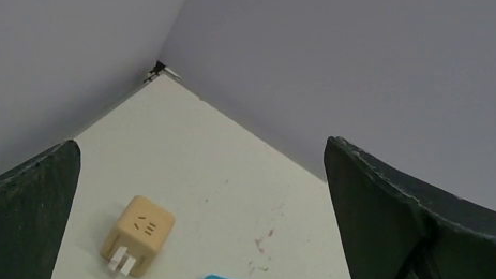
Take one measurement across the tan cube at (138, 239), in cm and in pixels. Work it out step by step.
True size ~ 5.4 cm
Edges: (115, 225), (159, 252)
Size in pixels = sqrt((159 - 115)**2 + (252 - 225)**2) = 52 px
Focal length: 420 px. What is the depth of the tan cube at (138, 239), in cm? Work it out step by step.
Depth = focal length * true size / size in pixels = 420 * 5.4 / 52 = 43.6 cm
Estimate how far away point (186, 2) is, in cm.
79.0
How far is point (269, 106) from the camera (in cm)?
80.8
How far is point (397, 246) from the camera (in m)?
0.091
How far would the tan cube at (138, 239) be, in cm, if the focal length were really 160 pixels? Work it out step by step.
Depth = focal length * true size / size in pixels = 160 * 5.4 / 52 = 16.6 cm
